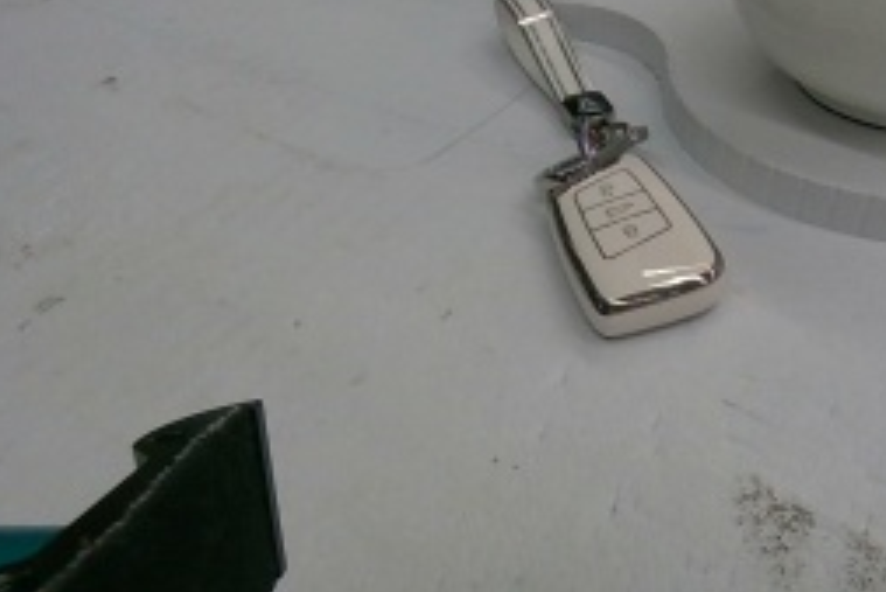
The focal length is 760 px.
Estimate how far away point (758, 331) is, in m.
0.211
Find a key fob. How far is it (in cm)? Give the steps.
Location: (642, 260)
Edge pixels: (567, 276), (695, 218)
Span in the image = √((695 − 567)² + (276 − 218)²) = 141 px
True span ≈ 4.0 cm
Distance from the camera = focal length × true span ÷ span in the image = 760 × 4.0 ÷ 141 = 21.6 cm
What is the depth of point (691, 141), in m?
0.263
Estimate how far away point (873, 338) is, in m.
0.207
